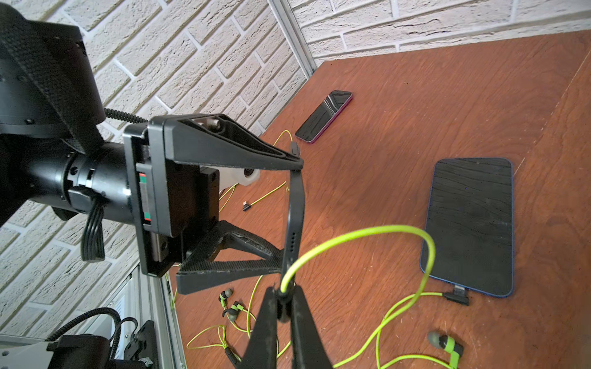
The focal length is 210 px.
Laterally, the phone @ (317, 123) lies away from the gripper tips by 6.7 centimeters right.
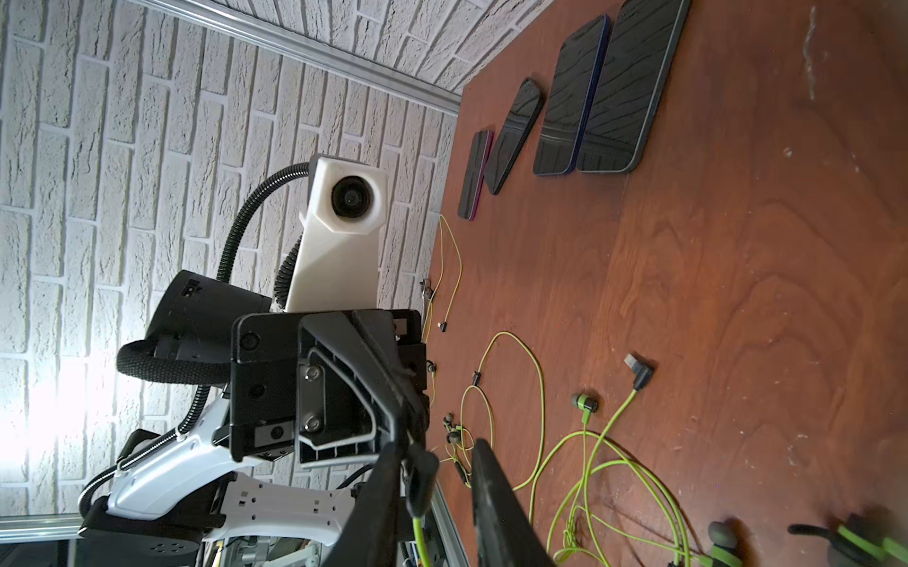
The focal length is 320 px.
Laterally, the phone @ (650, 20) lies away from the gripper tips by 17.2 centimeters right.
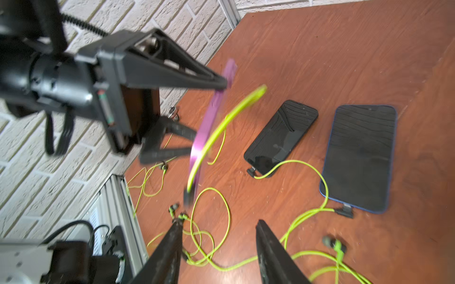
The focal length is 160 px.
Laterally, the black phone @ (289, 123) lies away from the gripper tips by 12.7 centimeters right.
